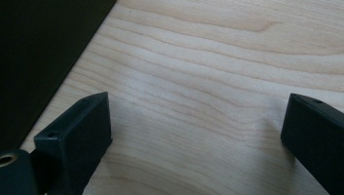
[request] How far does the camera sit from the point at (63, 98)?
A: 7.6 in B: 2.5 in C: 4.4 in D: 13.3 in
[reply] C
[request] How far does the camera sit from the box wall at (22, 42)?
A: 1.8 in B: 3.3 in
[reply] B
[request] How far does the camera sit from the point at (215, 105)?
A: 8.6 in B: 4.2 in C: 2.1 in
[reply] B
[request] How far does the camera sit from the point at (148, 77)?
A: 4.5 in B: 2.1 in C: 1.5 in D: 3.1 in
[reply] A
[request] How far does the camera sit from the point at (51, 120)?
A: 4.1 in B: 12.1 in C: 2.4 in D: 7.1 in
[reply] A
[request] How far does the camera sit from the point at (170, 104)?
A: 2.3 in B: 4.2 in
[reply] B
